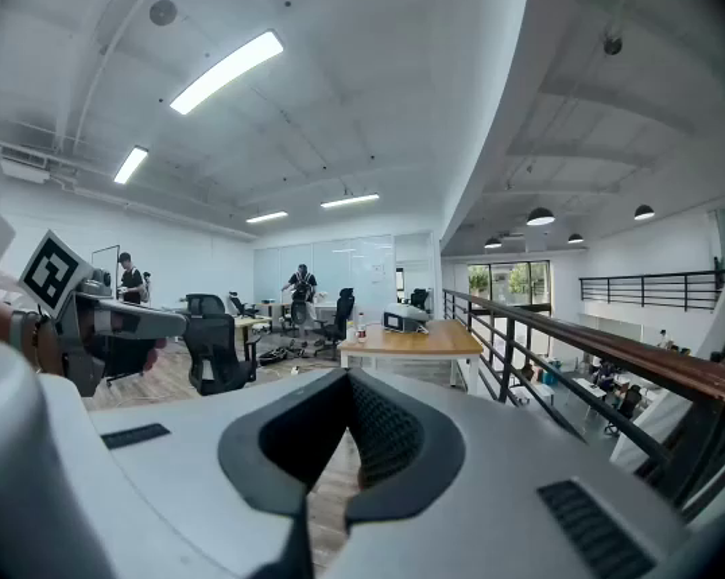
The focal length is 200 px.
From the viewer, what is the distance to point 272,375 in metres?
2.61

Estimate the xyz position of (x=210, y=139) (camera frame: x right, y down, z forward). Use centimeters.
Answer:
(-270.4, -263.9, 249.9)

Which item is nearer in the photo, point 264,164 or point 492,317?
point 264,164

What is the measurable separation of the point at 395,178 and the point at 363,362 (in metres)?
3.89

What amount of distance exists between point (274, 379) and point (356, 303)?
299.2 cm

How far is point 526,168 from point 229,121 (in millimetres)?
5589

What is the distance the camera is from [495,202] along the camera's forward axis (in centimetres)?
472.8

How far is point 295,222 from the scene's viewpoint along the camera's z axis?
5.61 meters

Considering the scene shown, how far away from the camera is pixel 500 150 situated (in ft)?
3.83

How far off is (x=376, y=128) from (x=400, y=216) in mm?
2214

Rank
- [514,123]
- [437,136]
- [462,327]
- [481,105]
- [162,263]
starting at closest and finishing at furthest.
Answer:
[514,123], [481,105], [462,327], [437,136], [162,263]

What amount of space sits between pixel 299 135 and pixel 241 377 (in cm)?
368.0

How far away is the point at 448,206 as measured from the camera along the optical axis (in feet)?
10.68

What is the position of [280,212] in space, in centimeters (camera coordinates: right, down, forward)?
(-193.4, -182.3, 437.9)

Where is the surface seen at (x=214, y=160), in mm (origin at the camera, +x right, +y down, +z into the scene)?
(-3052, -2615, 3107)

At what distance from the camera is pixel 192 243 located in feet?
13.96

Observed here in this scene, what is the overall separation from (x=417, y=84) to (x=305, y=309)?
401.8 centimetres

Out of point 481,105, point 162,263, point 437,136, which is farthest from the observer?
point 162,263

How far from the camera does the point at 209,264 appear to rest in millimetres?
4772

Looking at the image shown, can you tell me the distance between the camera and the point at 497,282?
638.5 centimetres

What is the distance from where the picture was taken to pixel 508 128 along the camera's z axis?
92.8cm

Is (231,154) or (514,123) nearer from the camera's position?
(514,123)

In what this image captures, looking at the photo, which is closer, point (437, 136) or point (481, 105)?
point (481, 105)
